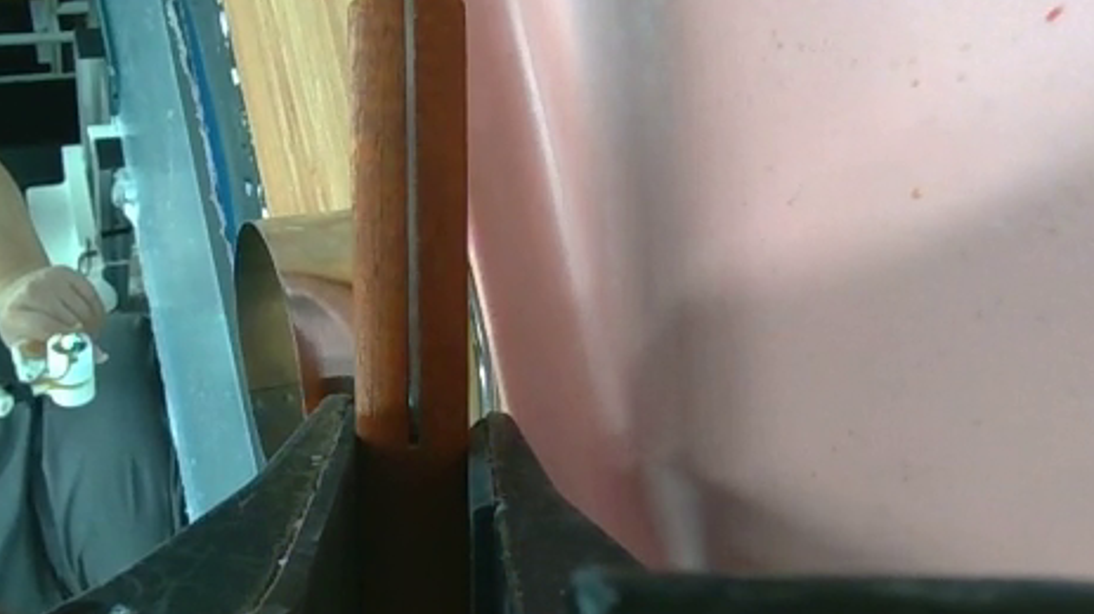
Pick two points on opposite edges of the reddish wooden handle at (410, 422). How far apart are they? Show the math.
Physical span ≈ 1.3 cm
Edge pixels: (357, 423), (468, 421)
Span in pixels = √((468 − 357)² + (423 − 421)²) = 111 px
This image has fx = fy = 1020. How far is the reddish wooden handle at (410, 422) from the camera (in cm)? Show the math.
Depth = focal length × physical span ÷ span in pixels = 1020 × 1.3 ÷ 111 = 11.9 cm
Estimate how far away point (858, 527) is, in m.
0.10
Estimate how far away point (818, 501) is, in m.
0.11
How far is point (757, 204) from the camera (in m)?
0.11
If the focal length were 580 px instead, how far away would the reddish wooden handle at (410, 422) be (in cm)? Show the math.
Depth = focal length × physical span ÷ span in pixels = 580 × 1.3 ÷ 111 = 6.8 cm
